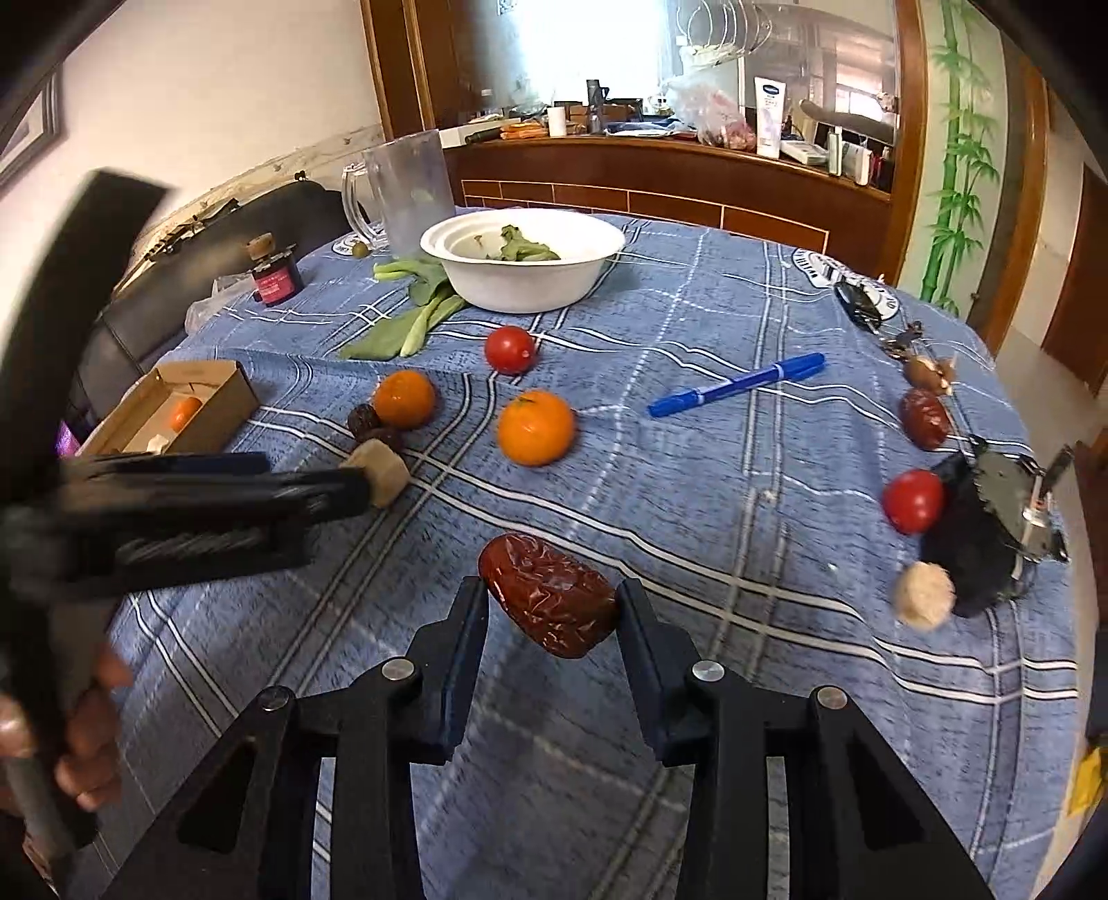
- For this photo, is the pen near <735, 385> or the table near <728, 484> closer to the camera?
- the table
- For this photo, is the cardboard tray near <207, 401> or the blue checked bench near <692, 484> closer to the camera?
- the blue checked bench
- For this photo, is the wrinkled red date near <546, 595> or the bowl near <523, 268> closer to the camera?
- the wrinkled red date
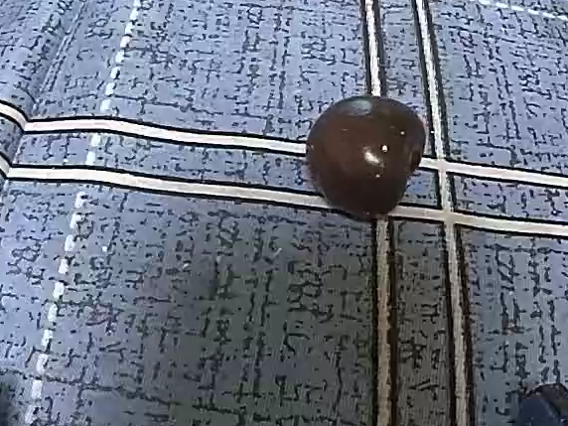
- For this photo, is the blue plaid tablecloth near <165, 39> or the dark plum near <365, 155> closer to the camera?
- the dark plum
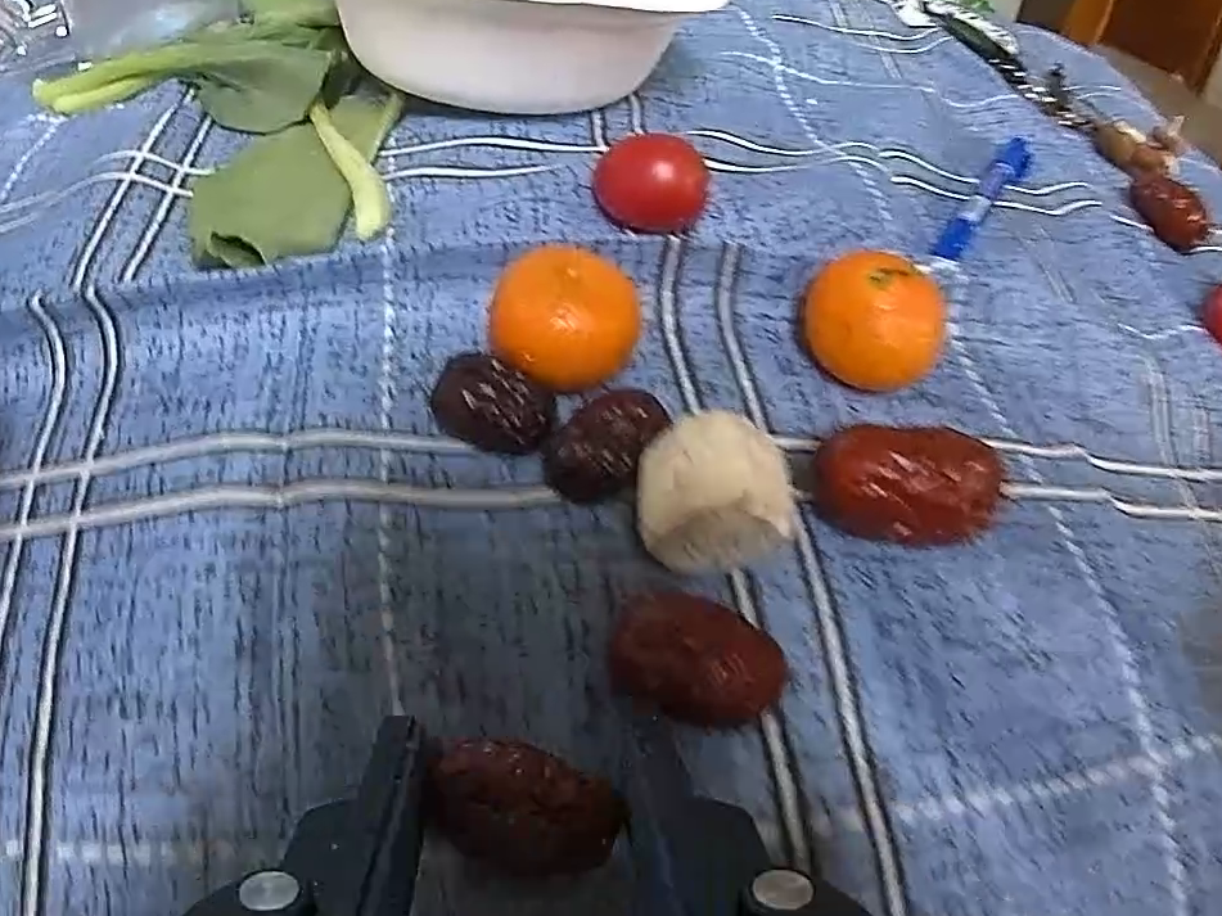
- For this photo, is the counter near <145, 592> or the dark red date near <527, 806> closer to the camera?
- the dark red date
